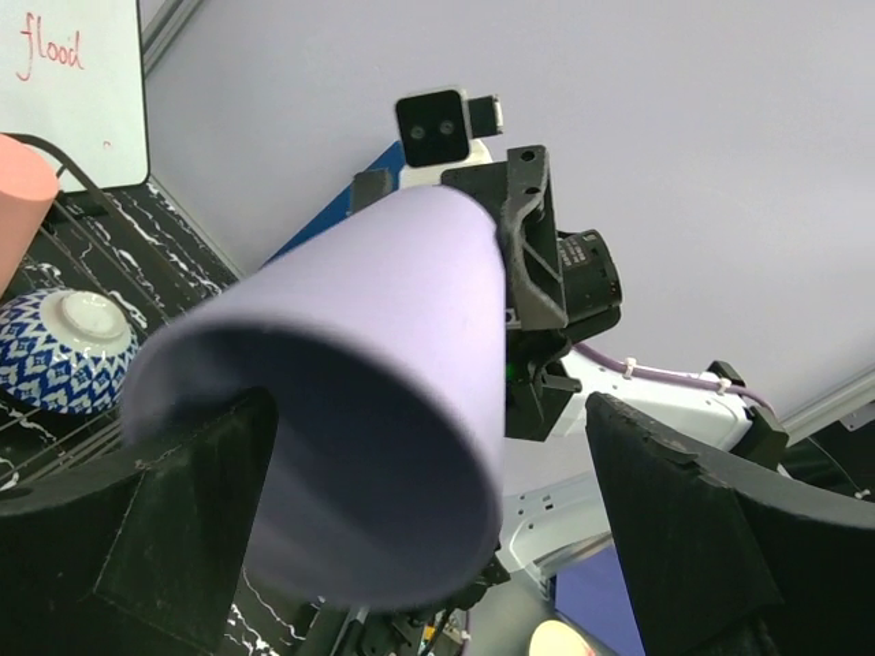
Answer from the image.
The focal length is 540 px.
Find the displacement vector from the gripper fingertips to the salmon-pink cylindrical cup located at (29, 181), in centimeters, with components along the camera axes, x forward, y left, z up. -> [21.3, 28.0, 12.4]
